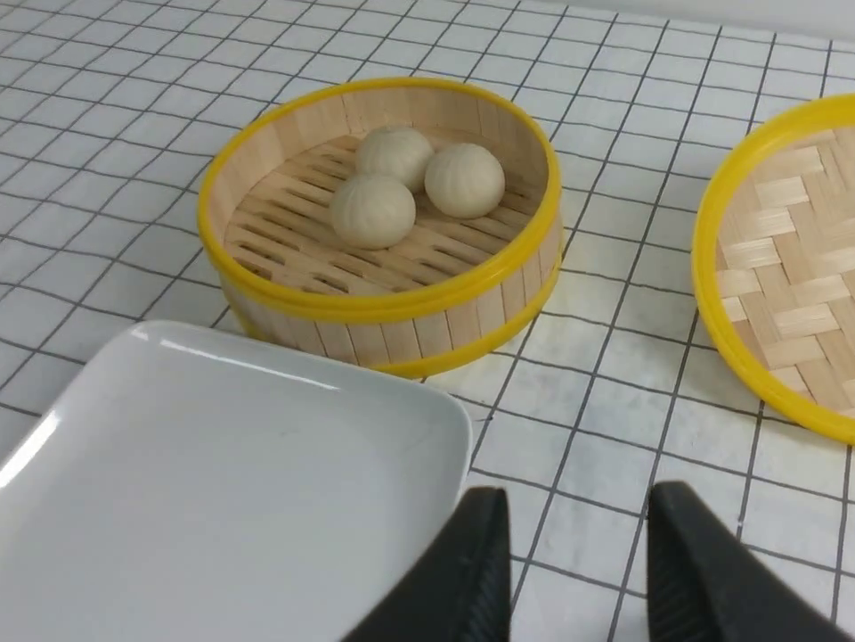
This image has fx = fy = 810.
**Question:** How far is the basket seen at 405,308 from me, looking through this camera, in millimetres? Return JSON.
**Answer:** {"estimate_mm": 433}

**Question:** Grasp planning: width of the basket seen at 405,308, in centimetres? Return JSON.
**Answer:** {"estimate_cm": 21.1}

